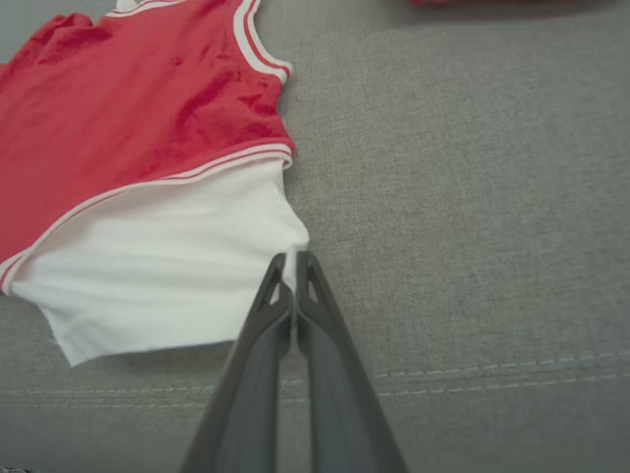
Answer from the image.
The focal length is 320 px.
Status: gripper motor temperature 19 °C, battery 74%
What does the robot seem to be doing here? It seems to be handling a piece of clothing, gripping the edge of its white fabric, perhaps to fold or straighten it.
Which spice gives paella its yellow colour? Saffron
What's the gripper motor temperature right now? 19 °C
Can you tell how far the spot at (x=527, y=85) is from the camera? Around 0.170 meters
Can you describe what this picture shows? A dark two-fingered gripper holds the edge of white fabric next to a red garment with white and red striped trim, all lying on a grey fabric surface.
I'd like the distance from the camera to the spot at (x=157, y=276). Around 0.141 meters
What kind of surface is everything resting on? It's a grey, woven-looking fabric surface with lines of stitching across it.
